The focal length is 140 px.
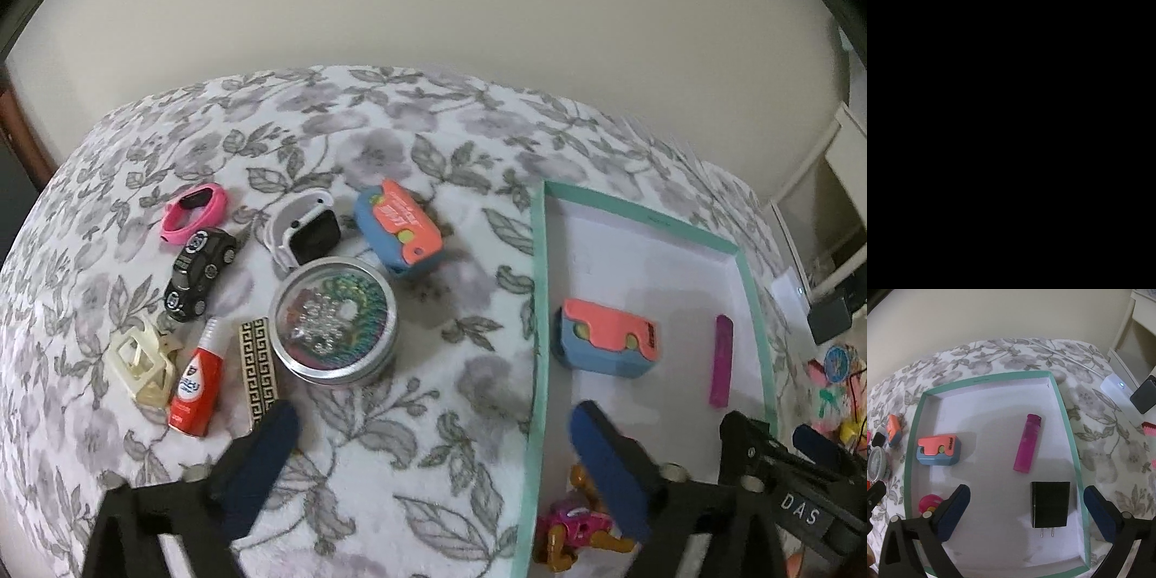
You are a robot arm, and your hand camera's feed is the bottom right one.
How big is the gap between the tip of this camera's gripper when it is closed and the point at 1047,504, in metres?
0.033

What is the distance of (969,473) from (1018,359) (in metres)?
0.247

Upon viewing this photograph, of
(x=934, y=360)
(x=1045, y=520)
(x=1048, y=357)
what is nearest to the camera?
(x=1045, y=520)

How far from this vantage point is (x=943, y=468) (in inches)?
6.88

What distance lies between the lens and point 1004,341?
0.312 metres

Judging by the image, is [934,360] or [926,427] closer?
[926,427]

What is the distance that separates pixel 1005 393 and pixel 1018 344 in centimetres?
18.1

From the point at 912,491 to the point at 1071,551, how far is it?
23.7 cm

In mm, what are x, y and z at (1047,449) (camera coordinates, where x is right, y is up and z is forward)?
(47, -21, 176)

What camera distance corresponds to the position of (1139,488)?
136mm

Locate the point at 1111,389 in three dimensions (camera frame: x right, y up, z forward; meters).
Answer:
(0.190, 0.091, 0.203)

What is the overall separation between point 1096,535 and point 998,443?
191 millimetres

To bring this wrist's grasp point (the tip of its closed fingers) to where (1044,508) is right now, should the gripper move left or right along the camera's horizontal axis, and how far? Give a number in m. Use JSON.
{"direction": "right", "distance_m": 0.018}

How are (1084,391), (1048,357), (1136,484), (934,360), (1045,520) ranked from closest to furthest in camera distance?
1. (1045,520)
2. (1136,484)
3. (1084,391)
4. (1048,357)
5. (934,360)

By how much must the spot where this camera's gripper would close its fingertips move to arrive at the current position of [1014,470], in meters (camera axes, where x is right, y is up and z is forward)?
(-0.011, 0.002, 0.042)

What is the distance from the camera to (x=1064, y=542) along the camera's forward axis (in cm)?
12.0

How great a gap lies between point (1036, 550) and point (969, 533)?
8.8cm

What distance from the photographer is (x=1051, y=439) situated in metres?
0.181

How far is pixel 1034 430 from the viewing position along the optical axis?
0.178 metres

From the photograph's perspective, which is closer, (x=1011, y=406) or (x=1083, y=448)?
(x=1083, y=448)

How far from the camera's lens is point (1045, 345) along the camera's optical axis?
29.7cm

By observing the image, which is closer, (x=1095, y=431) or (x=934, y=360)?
(x=1095, y=431)

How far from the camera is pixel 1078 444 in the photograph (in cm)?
17.9

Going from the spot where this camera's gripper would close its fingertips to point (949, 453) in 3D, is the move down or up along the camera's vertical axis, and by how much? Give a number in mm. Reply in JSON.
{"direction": "up", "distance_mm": 24}

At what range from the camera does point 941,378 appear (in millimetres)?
263

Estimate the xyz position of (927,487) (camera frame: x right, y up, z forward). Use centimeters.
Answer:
(-12.8, -7.5, 16.4)

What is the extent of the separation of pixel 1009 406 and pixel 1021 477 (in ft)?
0.356
